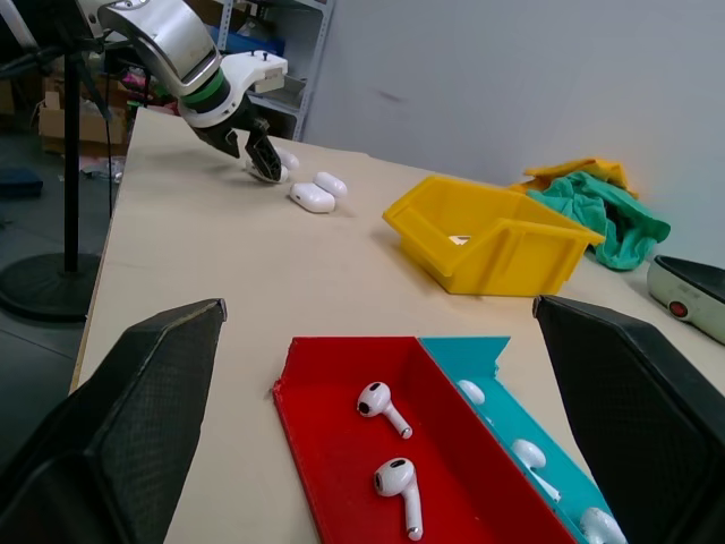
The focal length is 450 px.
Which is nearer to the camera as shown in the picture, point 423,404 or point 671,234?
point 423,404

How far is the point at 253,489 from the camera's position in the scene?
182 millimetres

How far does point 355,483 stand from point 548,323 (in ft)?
0.450

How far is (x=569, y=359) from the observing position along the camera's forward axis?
87 millimetres

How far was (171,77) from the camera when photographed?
40.1 centimetres

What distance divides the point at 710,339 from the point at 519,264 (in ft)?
0.983

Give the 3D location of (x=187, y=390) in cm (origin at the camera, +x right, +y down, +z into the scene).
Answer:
(-3.0, 2.1, 7.9)

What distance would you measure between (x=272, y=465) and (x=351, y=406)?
58mm

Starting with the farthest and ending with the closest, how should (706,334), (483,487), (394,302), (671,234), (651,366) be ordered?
(671,234)
(706,334)
(394,302)
(483,487)
(651,366)

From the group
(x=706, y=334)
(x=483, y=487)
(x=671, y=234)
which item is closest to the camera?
(x=483, y=487)

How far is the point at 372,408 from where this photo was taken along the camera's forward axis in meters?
0.234

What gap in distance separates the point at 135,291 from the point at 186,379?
230 mm

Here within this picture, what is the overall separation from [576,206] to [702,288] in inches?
9.83

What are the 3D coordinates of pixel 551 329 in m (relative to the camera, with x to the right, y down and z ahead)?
(0.042, 0.013, 0.096)

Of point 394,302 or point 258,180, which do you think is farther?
point 258,180

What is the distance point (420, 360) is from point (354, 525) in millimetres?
95

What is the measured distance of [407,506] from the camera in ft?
0.626

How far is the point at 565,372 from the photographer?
88 mm

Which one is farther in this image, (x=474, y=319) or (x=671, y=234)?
(x=671, y=234)

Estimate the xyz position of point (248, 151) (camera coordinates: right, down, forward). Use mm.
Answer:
(-123, -137, 506)

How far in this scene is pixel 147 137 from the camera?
566 mm

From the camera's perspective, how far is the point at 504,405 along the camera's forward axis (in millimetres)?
284

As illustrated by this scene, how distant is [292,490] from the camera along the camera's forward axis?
18.7cm
